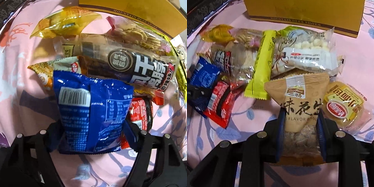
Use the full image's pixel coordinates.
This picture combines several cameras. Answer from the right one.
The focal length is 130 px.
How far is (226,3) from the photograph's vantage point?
43.3 cm

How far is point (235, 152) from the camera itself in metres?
0.071

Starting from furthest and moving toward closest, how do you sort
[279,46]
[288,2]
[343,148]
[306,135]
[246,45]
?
1. [288,2]
2. [246,45]
3. [279,46]
4. [306,135]
5. [343,148]

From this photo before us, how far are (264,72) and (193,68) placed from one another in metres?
0.262

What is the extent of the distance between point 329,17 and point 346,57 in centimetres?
9.8

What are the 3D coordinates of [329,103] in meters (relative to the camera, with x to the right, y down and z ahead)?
(0.062, 0.014, 0.153)

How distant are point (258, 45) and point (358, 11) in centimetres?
20.3

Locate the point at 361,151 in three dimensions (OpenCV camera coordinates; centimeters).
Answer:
(4.6, 3.7, 6.0)

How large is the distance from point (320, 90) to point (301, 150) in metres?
0.054

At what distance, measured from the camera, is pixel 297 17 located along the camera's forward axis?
27.0 cm

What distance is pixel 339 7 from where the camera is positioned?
19.0 centimetres

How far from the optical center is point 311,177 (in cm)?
15.0

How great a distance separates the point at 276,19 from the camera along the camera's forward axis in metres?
0.311

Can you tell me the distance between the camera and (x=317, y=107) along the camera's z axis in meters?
0.100

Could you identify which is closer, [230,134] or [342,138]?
[342,138]

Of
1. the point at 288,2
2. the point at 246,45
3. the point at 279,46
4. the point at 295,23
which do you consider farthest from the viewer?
the point at 295,23

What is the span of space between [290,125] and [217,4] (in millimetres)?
554

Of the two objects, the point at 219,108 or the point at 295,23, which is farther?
the point at 295,23

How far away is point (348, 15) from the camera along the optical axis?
0.645 ft

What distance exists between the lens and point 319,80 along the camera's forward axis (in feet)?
0.364

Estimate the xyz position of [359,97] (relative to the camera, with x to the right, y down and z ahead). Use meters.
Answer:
(0.104, 0.008, 0.148)

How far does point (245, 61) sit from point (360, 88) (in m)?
0.197

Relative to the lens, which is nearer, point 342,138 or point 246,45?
point 342,138
